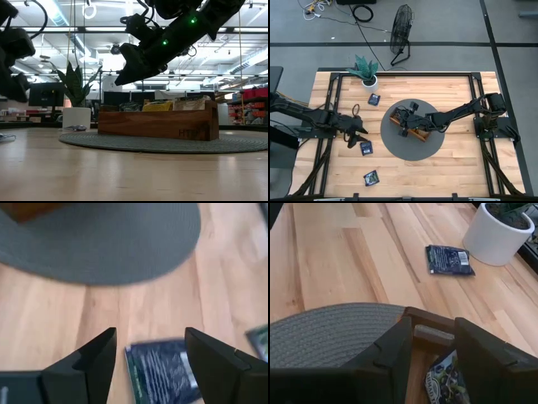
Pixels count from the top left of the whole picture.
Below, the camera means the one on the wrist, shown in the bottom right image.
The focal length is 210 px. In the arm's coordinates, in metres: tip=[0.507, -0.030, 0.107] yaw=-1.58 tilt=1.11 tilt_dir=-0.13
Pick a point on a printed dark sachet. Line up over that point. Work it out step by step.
Printed dark sachet: at (441, 377)
Spot straight below the gripper: (397, 390)
Gap right in the image: about 0.030 m
Gap up in the image: about 0.001 m
Image right, in the arm's axes = (cos(yaw), sin(yaw)) = (cos(-1.58), sin(-1.58)) = (-0.009, -1.000)
Image up, in the arm's axes = (-sin(yaw), cos(yaw)) = (1.000, -0.009)
Move = gap right * image right + gap up * image up = 0.030 * (-0.009, -1.000) + 0.001 * (1.000, -0.009) = (0.001, -0.030) m
New position = tip + move = (0.507, -0.030) + (0.001, -0.030) = (0.508, -0.060) m
Length of the move = sqrt(0.001^2 + (-0.030)^2) = 0.030 m
Lined up before moving (within 0.02 m)? 0.030 >= 0.02, so no
